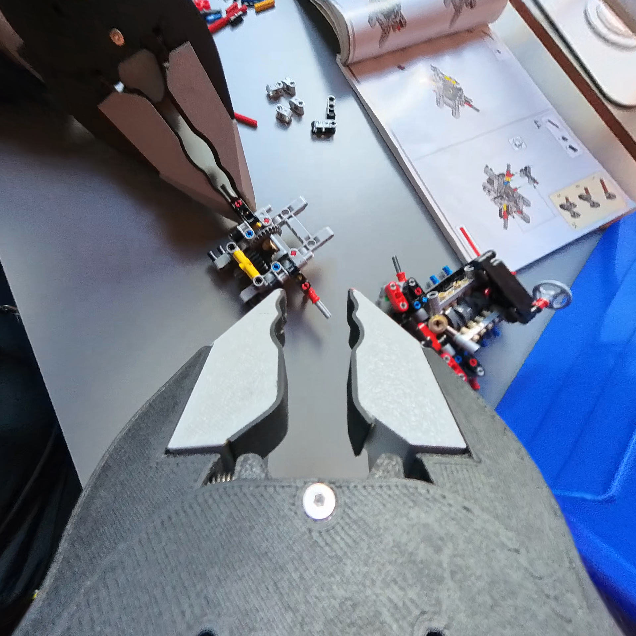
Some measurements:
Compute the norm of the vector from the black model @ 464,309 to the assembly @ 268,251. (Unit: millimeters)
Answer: 152 millimeters.
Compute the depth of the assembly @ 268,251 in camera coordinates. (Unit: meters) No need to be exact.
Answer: 0.20 meters.
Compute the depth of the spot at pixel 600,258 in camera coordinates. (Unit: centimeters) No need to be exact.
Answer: 24 centimeters.
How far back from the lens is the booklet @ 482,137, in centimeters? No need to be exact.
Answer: 27 centimeters.
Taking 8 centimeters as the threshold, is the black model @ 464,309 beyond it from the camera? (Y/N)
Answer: Y.
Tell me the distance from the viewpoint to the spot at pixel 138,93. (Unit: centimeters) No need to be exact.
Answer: 16 centimeters.
